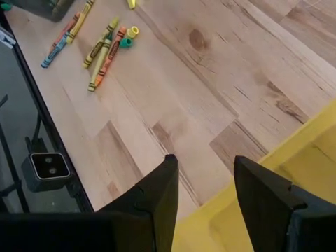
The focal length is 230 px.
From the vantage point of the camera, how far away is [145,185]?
0.240ft

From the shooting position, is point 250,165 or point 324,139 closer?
point 250,165

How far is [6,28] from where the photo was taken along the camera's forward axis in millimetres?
516

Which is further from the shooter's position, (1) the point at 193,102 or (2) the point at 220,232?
(1) the point at 193,102

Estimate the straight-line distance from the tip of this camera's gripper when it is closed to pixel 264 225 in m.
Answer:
0.040

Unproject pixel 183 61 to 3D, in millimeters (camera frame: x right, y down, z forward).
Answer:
(18, -77, 269)

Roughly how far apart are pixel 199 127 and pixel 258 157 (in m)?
0.069

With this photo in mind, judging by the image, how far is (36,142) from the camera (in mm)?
356

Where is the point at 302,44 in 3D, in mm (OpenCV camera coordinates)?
(126, -76, 200)

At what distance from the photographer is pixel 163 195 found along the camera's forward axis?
6.7 centimetres

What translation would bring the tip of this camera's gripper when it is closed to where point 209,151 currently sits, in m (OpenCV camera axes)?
(0.024, 0.008, 0.129)

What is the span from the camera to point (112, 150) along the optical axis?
311 millimetres

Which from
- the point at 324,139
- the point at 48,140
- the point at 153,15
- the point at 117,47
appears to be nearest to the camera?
the point at 324,139

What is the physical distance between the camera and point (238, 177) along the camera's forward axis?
0.317ft

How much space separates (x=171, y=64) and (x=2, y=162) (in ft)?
7.964

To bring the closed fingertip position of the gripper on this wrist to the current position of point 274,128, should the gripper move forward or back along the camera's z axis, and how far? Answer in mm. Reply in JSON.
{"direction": "forward", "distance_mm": 98}

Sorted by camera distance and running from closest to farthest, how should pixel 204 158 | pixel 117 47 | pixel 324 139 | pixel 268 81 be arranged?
pixel 324 139
pixel 268 81
pixel 204 158
pixel 117 47

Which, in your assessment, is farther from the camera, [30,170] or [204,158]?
[30,170]

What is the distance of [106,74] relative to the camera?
0.337m

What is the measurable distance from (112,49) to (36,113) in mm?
190

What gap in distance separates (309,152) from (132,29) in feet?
0.858

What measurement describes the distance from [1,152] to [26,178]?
2.310m

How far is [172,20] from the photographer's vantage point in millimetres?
285

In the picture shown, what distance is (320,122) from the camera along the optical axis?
7.23 inches

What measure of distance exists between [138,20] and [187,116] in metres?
0.159

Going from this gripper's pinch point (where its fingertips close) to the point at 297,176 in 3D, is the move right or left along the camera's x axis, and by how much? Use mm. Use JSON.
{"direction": "right", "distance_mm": 93}

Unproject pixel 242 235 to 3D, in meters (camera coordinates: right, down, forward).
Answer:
(0.071, 0.104, 0.208)
